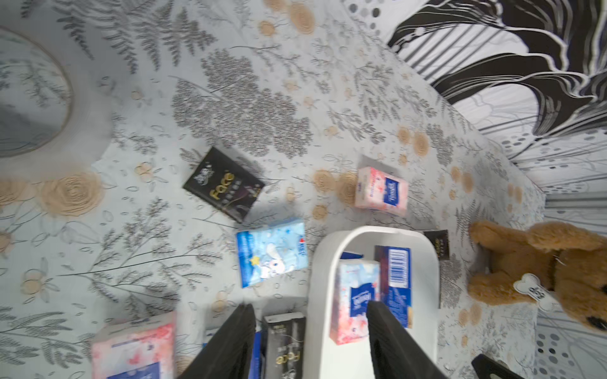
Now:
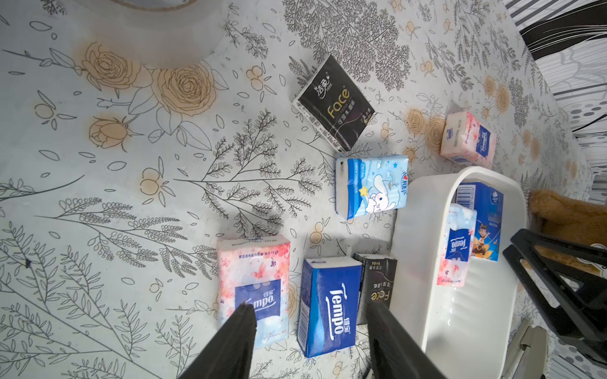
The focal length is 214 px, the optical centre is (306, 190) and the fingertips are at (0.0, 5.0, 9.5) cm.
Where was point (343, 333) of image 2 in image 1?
out of view
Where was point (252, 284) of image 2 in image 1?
[125, 371]
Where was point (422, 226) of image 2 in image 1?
[319, 287]
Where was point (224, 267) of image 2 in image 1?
[95, 359]
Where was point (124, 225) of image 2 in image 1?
[2, 327]
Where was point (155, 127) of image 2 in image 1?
[39, 232]
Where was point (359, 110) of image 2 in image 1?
[248, 186]
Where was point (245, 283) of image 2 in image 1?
[118, 372]
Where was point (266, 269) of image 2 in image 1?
[142, 354]
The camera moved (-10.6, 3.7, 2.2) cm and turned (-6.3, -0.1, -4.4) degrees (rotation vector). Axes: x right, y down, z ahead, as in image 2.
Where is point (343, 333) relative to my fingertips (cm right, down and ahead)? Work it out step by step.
In image 1: out of view, so can't triangulate
Depth: about 19.1 cm
Right of the camera: about 3.3 cm
Down from the camera: about 12.0 cm
From the fingertips = (right, down, depth) - fingertips = (3.3, 12.0, 19.1) - (0.0, 5.0, 9.5) = (3.3, 7.0, 9.6) cm
Between the fingers? no
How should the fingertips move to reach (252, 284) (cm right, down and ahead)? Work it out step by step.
In image 1: (125, 371)
Lens distortion: small
Without the rotation = (125, 371) rotated by (6.3, 0.1, 4.4) degrees = (128, 321)
Disparity in x = 128 - 252 = -124 px
Pixels from centre = 128 - 306 = -178 px
Depth = (focal length * move right - pixels from centre * move ahead) / disparity = (214 * (-10.6) - (-178) * 2.2) / (-124) = (-2268.4 - (-391.6)) / (-124) = -1876.8 / (-124) = 15.1 cm
Right of the camera: about -3.9 cm
Down from the camera: about 6.2 cm
From the fingertips = (right, down, depth) - fingertips = (-3.9, 6.2, 15.1) - (0.0, 5.0, 9.5) = (-3.9, 1.2, 5.6) cm
Between the fingers? no
